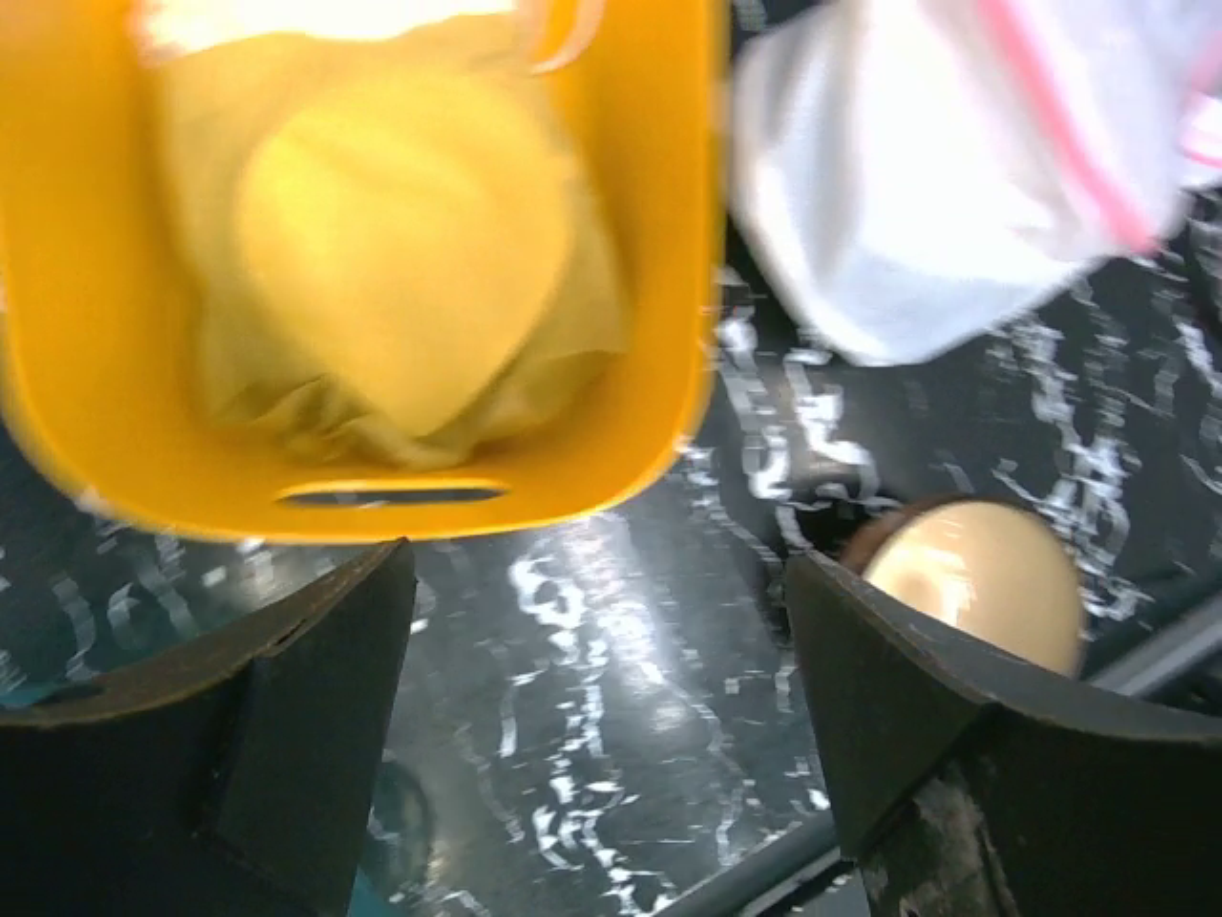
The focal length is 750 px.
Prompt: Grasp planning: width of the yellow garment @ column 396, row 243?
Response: 15.8 cm

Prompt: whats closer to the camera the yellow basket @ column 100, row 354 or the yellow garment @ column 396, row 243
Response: the yellow basket

